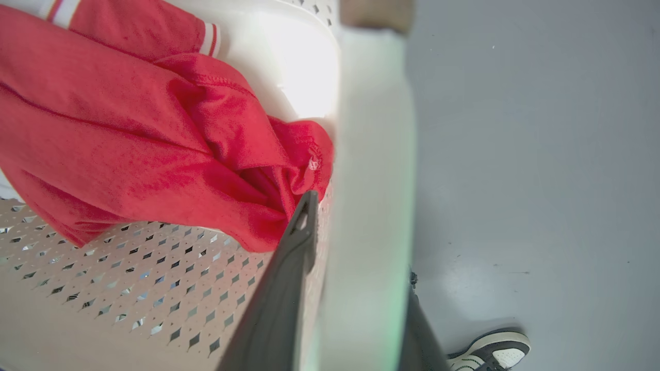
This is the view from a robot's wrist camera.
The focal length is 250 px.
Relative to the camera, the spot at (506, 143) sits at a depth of 42.4 cm.
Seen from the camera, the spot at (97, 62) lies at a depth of 15.3 cm.
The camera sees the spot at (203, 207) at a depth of 17.0 cm.
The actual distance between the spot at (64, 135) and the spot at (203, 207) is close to 9.1 cm.
